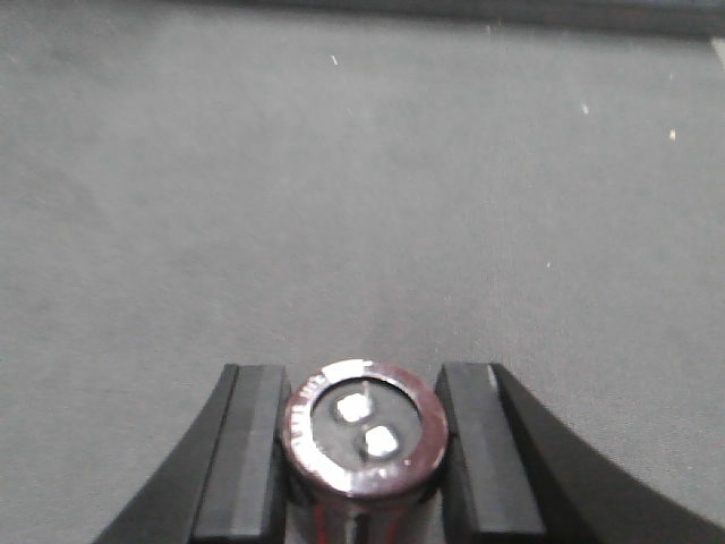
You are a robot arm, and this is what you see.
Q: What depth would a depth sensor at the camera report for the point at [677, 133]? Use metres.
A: The point at [677, 133] appears at a camera distance of 0.646 meters.
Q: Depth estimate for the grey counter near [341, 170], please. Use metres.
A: The estimated depth of the grey counter near [341, 170] from the camera is 0.589 meters.
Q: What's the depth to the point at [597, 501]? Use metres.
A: The point at [597, 501] appears at a camera distance of 0.070 meters.
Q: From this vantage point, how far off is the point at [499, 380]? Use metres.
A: From the viewpoint of this photo, the point at [499, 380] is 0.103 meters away.
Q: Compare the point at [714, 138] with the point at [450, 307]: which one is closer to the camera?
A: Comparing how far the point at [714, 138] and the point at [450, 307] are from the camera, the nearer is the point at [450, 307].
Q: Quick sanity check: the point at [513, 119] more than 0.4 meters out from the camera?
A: yes
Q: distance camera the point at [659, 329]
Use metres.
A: The image puts the point at [659, 329] at a depth of 0.473 meters.
